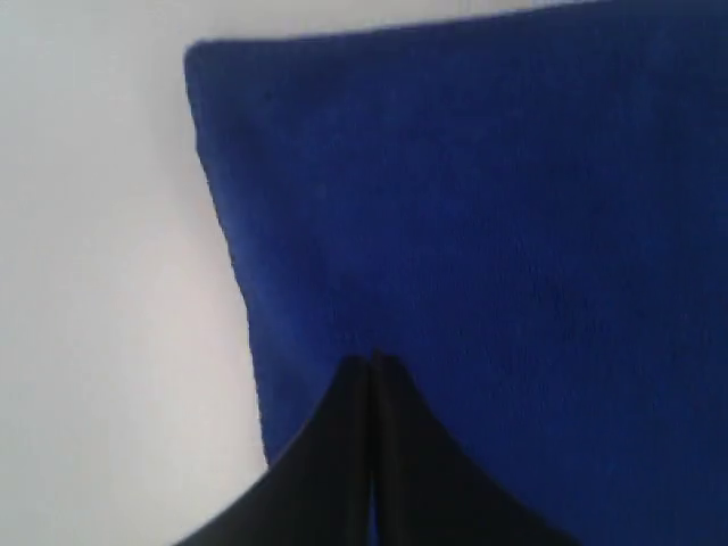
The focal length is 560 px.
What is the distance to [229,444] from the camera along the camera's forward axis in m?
0.190

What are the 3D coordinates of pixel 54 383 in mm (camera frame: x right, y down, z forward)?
(-106, 47, 195)

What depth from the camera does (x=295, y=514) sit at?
0.065 m

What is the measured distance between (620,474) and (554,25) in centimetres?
15.1

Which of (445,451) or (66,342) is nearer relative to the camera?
(445,451)

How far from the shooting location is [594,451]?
183mm

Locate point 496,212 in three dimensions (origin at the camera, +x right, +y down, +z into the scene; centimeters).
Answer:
(4.5, -1.2, 18.8)

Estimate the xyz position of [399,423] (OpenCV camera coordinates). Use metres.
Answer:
(0.006, 0.027, 0.087)

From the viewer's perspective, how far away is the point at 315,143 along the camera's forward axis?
185mm

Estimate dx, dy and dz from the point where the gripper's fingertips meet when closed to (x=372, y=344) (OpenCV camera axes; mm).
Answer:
(2, -1, 62)

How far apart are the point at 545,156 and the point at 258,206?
9.8cm

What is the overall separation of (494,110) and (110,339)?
0.504 ft

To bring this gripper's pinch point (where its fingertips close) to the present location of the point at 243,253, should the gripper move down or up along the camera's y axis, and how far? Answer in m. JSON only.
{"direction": "up", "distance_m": 0.030}

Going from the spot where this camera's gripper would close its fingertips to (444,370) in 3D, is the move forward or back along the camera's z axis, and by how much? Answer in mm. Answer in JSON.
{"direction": "forward", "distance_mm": 63}

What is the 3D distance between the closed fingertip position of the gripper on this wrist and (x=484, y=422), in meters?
0.077

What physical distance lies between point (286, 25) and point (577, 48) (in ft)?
0.340

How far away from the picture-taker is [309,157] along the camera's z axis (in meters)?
0.185

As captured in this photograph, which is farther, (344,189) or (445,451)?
(344,189)

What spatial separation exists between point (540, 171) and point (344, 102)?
0.070 meters

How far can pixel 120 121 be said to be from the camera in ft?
0.679

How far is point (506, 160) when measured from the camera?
0.621 feet

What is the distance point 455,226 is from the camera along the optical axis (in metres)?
0.187

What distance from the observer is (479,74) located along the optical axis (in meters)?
0.190

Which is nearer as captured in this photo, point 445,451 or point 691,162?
point 445,451

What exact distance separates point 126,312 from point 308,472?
0.144m
